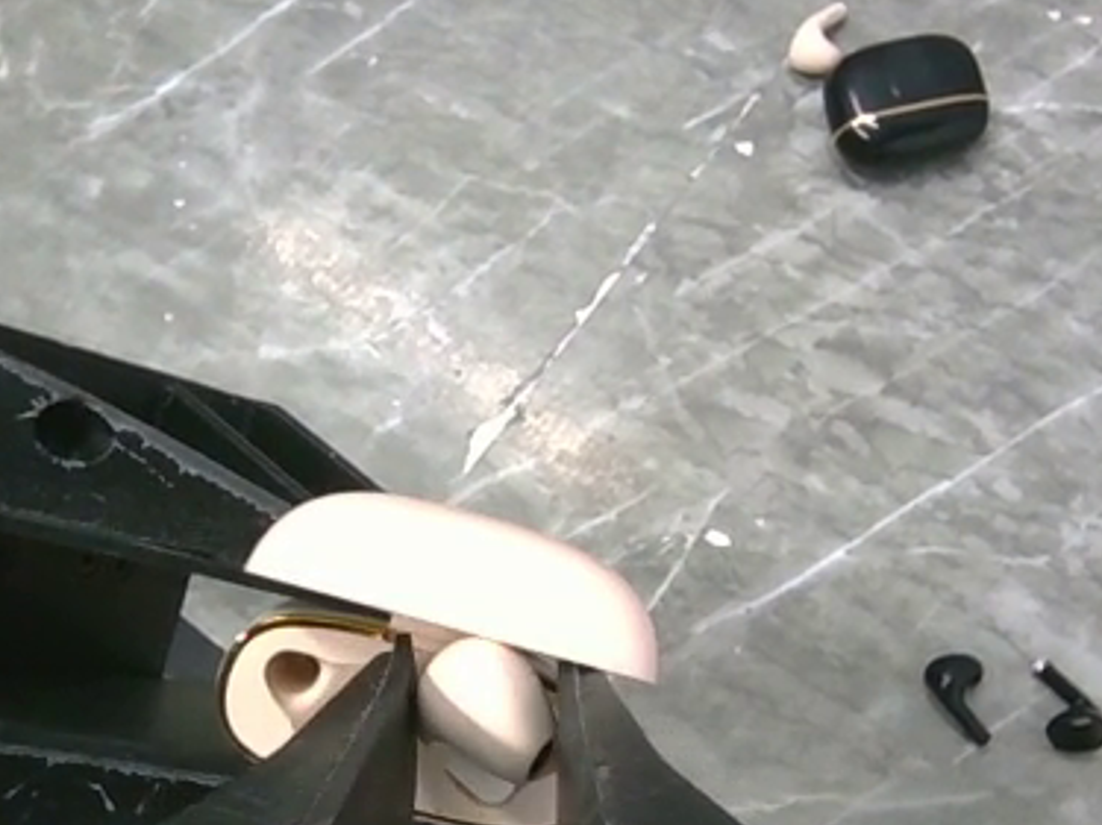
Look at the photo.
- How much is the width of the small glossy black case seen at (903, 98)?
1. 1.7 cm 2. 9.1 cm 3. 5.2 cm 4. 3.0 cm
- 3. 5.2 cm
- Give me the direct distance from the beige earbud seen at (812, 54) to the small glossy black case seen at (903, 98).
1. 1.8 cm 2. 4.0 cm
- 2. 4.0 cm
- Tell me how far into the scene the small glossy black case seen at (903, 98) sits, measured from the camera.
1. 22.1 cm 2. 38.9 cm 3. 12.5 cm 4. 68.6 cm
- 2. 38.9 cm
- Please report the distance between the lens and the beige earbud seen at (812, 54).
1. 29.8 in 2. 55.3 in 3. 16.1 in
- 3. 16.1 in
